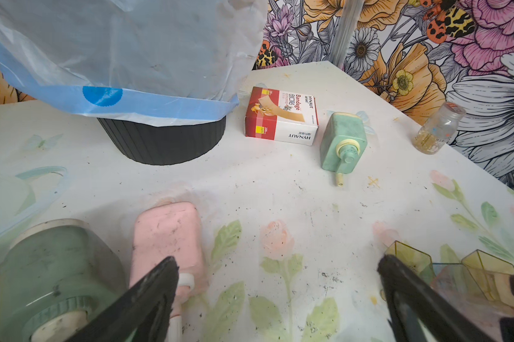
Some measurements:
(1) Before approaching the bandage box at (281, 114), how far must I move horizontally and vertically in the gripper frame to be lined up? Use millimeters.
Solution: left by 2 millimeters and down by 29 millimeters
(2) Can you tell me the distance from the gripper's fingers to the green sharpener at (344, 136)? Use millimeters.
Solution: 246 millimeters
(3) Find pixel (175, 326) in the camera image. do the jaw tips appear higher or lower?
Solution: higher
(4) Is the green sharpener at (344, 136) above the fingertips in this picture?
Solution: yes
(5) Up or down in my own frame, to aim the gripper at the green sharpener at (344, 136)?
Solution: down
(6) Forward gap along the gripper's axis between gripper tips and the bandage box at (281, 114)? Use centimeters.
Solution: 31.1 centimeters
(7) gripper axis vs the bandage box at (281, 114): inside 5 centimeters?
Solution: yes
